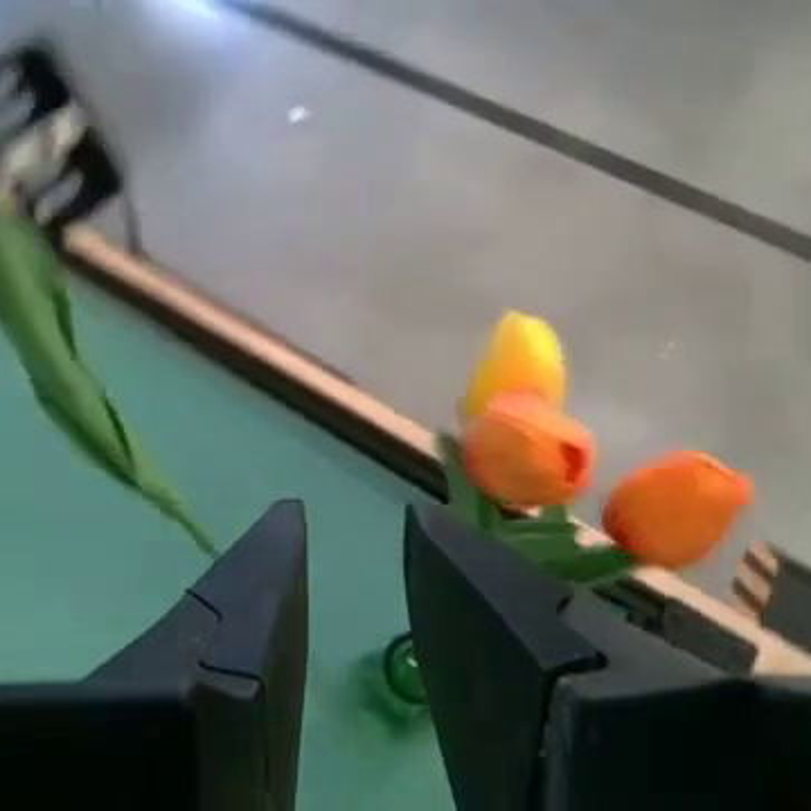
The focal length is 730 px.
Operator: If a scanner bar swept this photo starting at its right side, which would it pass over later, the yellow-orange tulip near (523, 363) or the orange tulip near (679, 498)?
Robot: the yellow-orange tulip
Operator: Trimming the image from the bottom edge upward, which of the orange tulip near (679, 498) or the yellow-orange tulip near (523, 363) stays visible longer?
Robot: the yellow-orange tulip
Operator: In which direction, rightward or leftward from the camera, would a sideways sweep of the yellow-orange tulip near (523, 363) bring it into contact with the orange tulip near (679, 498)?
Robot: rightward
